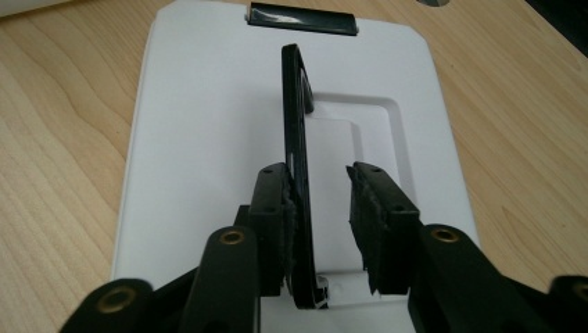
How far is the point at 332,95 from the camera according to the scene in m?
0.170

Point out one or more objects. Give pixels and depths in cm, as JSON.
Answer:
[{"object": "lid", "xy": [208, 139], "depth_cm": 14.7}]

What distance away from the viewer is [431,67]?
0.192m

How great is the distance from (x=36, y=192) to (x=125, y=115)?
0.057m

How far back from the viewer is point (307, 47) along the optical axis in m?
0.178

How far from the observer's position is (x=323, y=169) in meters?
0.154

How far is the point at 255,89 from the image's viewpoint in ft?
0.532

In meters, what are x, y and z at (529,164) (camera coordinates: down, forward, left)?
(-0.001, 0.213, -0.168)

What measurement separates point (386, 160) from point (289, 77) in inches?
3.28

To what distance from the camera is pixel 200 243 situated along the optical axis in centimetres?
13.0

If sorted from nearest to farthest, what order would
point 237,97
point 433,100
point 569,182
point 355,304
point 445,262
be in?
point 445,262, point 355,304, point 237,97, point 433,100, point 569,182

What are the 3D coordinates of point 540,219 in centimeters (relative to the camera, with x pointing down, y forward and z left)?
(3.6, 19.8, -16.4)

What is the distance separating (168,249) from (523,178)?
9.01 inches

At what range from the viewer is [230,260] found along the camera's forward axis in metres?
0.062

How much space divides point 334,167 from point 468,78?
152 mm

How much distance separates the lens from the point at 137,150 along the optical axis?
0.457ft

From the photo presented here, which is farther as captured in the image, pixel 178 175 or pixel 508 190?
pixel 508 190

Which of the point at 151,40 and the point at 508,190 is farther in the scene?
the point at 508,190
